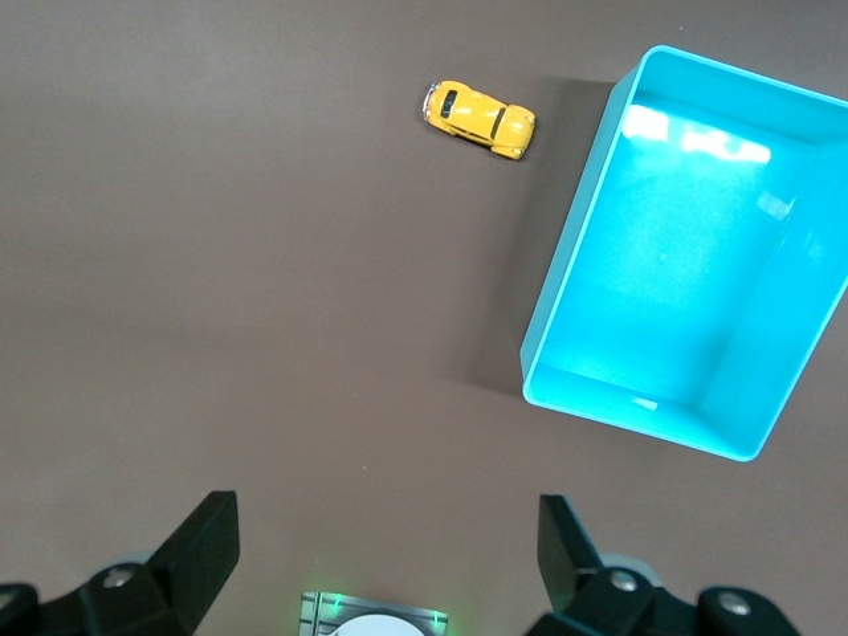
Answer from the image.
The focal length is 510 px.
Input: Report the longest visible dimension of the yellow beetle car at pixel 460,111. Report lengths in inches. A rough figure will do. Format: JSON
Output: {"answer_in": 4}
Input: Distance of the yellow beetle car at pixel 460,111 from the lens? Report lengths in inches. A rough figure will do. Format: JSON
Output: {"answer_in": 19}
